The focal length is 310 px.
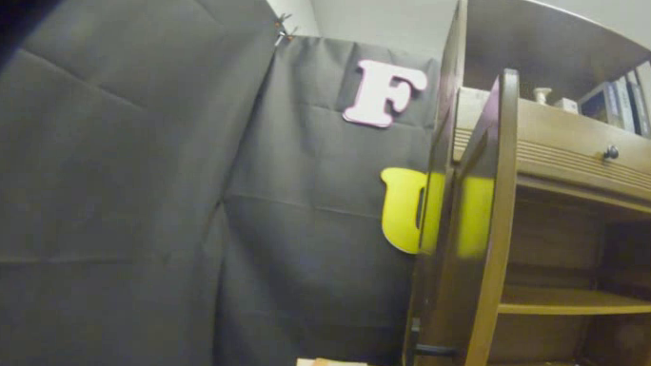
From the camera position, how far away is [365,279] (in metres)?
0.933

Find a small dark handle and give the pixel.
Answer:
(433, 351)

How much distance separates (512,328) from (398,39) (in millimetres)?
2662

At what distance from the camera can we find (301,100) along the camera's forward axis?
113.5 cm

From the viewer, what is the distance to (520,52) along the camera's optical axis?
0.728 meters

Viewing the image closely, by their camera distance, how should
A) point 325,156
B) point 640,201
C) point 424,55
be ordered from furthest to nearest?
1. point 424,55
2. point 325,156
3. point 640,201

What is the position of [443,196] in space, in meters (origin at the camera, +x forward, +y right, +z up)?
(0.441, 0.182, -0.021)

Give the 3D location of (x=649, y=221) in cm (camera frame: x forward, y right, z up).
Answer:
(42.0, 78.9, -7.0)

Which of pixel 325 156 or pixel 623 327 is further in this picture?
pixel 325 156

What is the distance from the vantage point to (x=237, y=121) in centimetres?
100.2

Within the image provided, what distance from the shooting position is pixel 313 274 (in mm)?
939

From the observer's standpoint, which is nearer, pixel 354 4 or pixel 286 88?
pixel 286 88

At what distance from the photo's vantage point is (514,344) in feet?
2.048

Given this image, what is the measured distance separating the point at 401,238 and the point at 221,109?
77.0cm

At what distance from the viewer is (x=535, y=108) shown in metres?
0.434

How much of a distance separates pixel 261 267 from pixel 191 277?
0.248 m

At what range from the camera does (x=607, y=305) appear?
1.092 feet

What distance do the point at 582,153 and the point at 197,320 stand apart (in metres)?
1.029
